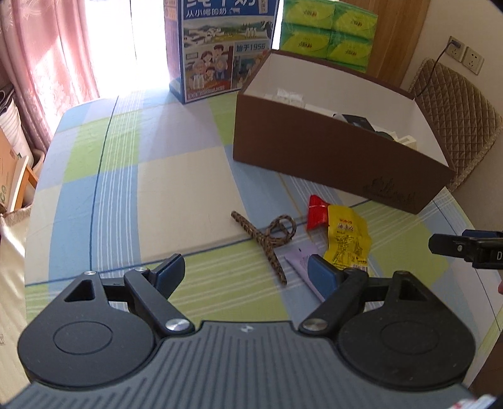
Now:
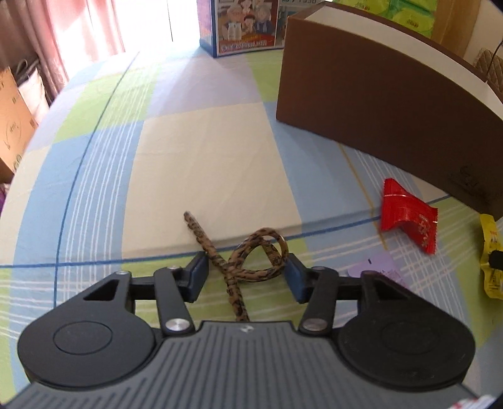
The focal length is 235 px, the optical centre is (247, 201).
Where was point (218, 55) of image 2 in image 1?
[186, 102]
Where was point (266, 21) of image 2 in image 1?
[223, 70]
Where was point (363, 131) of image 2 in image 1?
[294, 163]
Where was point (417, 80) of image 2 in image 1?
[327, 128]
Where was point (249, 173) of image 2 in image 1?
[217, 201]
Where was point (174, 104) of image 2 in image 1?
[158, 150]
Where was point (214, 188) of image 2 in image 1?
[196, 213]
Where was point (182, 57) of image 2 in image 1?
[157, 104]
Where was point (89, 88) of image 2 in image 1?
[82, 132]
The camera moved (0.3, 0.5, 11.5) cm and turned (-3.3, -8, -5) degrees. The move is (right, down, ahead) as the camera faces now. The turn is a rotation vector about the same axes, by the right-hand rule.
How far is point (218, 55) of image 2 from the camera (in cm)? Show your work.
In image 1: (186, 102)
Lens distortion: too large to triangulate
Depth by eye ≈ 34.8 cm
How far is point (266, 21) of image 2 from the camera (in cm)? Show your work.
In image 1: (223, 70)
Lens distortion: too large to triangulate
Depth by eye ≈ 32.1 cm
